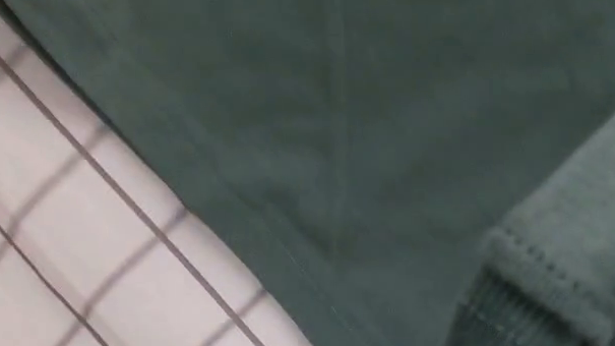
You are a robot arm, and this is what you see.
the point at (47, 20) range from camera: 13.8 inches
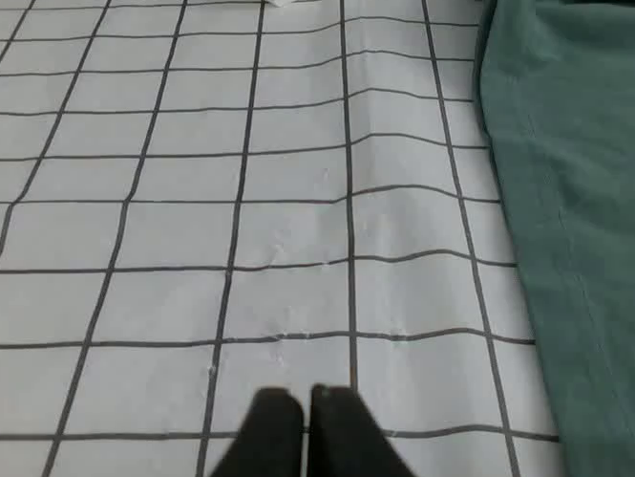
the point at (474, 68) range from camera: 17.5 inches
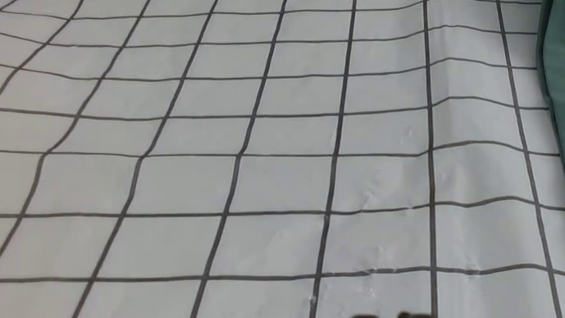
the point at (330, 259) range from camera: 12.4 inches
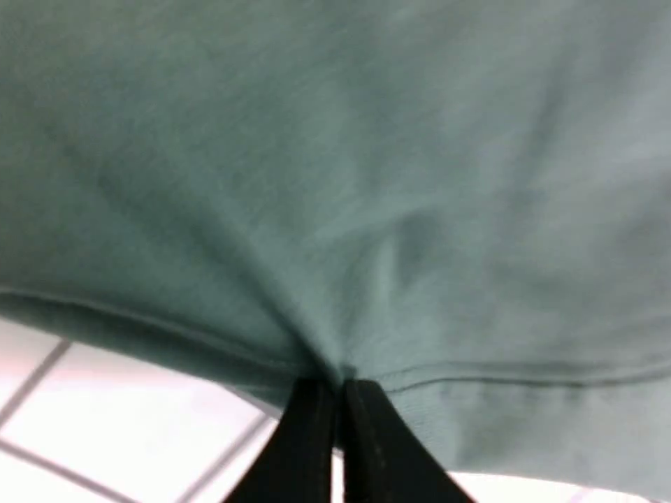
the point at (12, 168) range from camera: 4.2 inches
